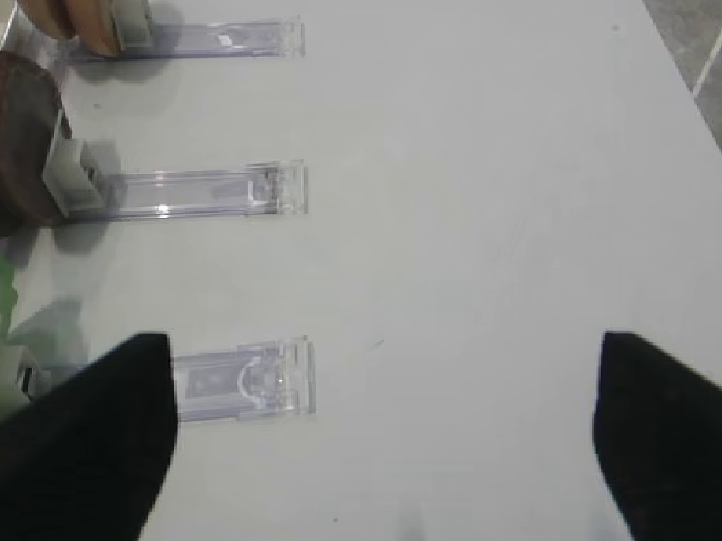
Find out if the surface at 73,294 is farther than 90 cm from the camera No.
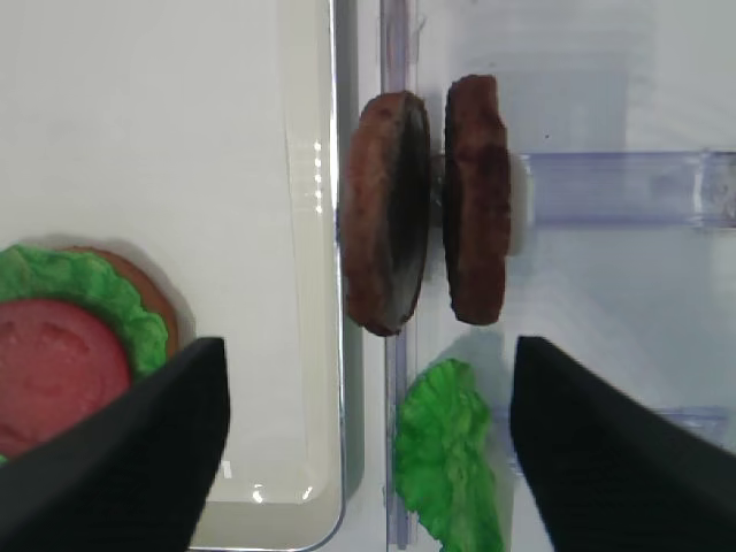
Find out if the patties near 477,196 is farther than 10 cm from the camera Yes.
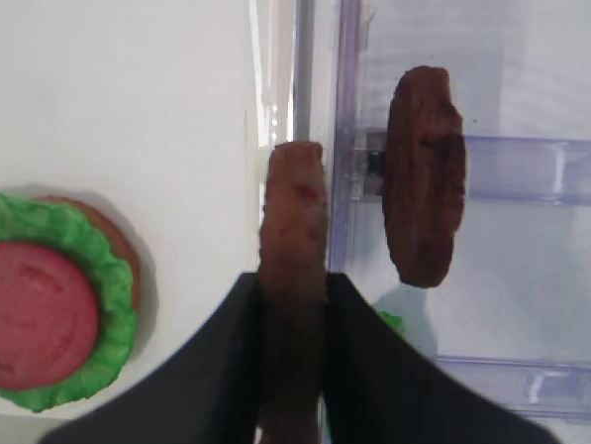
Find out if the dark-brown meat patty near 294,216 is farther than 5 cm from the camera Yes.
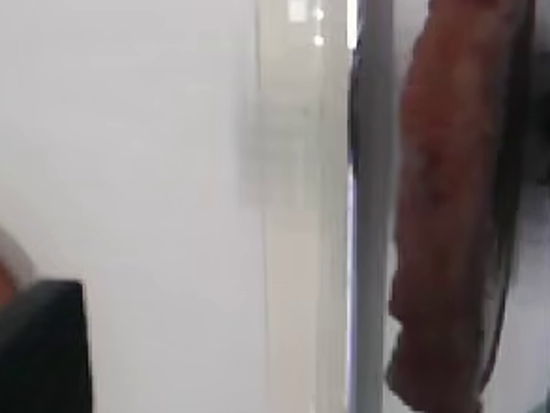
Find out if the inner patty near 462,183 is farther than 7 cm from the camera Yes.
